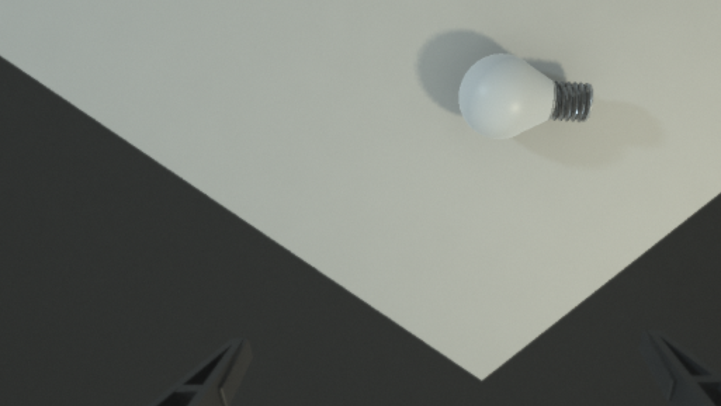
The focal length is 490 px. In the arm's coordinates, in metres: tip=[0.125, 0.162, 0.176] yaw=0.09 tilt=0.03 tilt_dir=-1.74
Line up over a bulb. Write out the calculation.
Bulb: at (517, 97)
Where the gripper would land: (441, 88)
Offset right in the picture: about 0.047 m
Offset up in the picture: about 0.006 m
Picture right, in the arm's axes = (cos(yaw), sin(yaw)) = (cos(0.09), sin(0.09)) = (0.996, 0.090)
Picture up, in the arm's axes = (-sin(yaw), cos(yaw)) = (-0.090, 0.996)
Move = offset right * picture right + offset up * picture up = 0.047 * (0.996, 0.090) + 0.006 * (-0.090, 0.996) = (0.046, 0.010) m
Target = tip + move = (0.125, 0.162) + (0.046, 0.010) = (0.171, 0.172) m
Distance to move = sqrt(0.046^2 + 0.010^2) = 0.047 m
Already lined up (within 0.02 m)? 0.047 >= 0.02, so no
